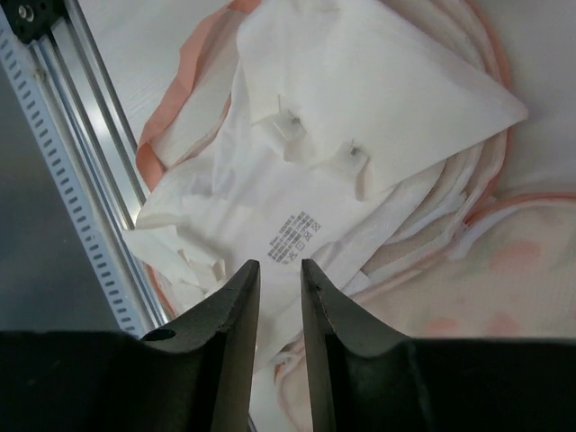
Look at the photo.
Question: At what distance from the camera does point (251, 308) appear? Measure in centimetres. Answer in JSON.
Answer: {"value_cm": 12.5}

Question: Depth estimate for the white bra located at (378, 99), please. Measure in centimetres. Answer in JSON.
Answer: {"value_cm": 18.8}

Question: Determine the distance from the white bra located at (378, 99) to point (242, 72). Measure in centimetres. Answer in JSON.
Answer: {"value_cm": 8.7}

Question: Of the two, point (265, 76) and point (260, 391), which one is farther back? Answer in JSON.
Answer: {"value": "point (260, 391)"}

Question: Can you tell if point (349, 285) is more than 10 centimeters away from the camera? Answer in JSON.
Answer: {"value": true}

